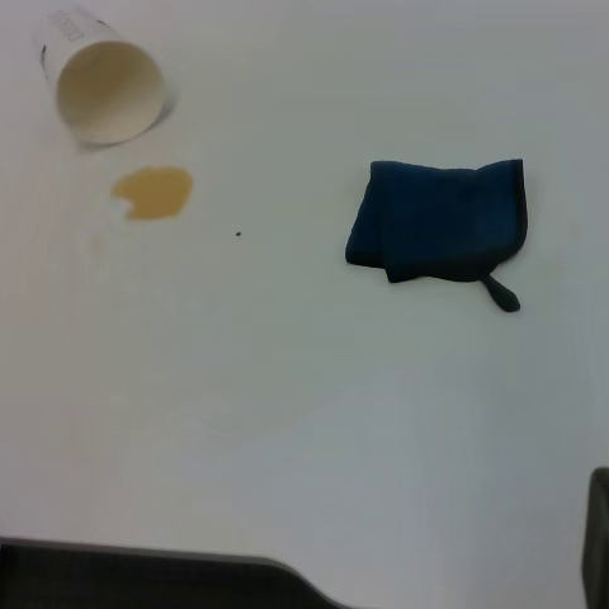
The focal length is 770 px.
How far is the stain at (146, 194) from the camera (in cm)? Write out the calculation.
Real size ≈ 6.5 cm
Edges: (111, 194), (189, 194)
Apparent size = 189 − 111 = 78 px
Depth = focal length × real size ÷ apparent size = 770 × 6.5 ÷ 78 = 64.2 cm
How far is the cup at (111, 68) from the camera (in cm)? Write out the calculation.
Real size ≈ 8.6 cm
Edges: (51, 90), (149, 55)
Apparent size = √((149 − 51)² + (90 − 55)²) = 104 px
Depth = focal length × real size ÷ apparent size = 770 × 8.6 ÷ 104 = 63.7 cm
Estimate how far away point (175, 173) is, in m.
0.65
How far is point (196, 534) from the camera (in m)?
0.48
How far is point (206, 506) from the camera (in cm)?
48.8
